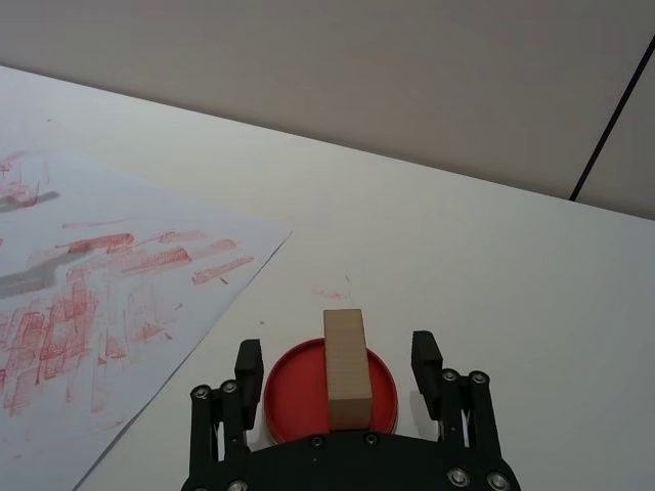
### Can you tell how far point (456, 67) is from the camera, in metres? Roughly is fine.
0.34 metres

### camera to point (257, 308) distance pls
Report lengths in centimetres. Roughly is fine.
24 centimetres

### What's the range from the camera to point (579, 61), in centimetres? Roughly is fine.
31 centimetres

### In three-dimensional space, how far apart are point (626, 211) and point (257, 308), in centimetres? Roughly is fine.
34 centimetres

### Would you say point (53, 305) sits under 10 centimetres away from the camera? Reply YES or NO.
NO

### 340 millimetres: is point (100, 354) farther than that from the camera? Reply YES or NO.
NO

